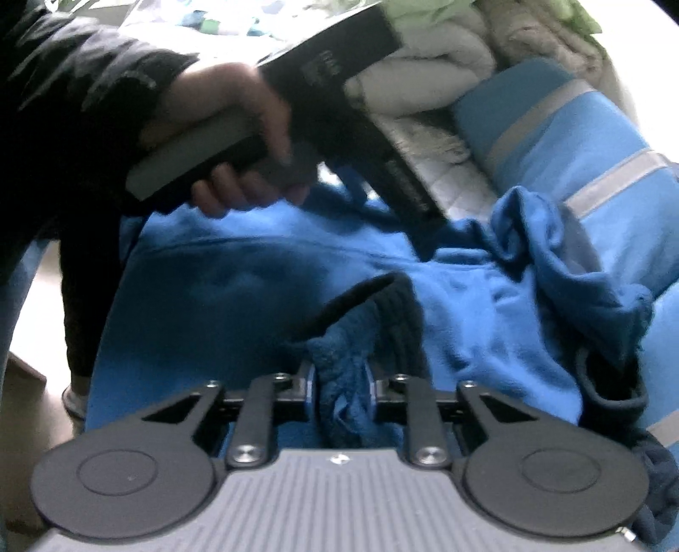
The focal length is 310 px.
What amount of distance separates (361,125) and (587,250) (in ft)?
1.107

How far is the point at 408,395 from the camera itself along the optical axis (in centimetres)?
8.5

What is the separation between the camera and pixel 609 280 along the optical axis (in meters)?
0.234

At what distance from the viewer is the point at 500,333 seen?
10.38 inches

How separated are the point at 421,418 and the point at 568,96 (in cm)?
67.2

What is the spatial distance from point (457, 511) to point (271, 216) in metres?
0.262

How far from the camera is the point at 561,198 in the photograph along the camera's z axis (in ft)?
1.246

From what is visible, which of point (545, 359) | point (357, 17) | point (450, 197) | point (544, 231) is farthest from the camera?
point (450, 197)

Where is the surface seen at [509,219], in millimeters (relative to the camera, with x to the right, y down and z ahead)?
(204, -82, 335)

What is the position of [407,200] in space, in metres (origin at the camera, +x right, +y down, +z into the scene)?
(0.037, -0.048, 0.164)

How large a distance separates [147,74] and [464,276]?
12.41 inches

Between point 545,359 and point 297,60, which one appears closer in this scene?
point 297,60

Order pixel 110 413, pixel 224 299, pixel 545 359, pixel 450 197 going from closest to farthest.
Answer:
pixel 110 413 → pixel 224 299 → pixel 545 359 → pixel 450 197

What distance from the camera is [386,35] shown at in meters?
0.125

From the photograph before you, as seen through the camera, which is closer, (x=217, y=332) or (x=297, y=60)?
(x=297, y=60)

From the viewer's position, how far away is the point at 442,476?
0.163 feet

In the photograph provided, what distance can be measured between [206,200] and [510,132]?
574 millimetres

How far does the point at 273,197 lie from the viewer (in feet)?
0.616

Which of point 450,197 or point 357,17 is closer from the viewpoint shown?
point 357,17

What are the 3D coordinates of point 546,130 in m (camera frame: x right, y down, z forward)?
(0.349, -0.266, 0.402)

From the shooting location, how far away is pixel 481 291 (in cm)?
29.4

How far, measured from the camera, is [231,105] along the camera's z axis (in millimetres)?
146

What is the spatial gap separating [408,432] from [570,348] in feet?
1.076
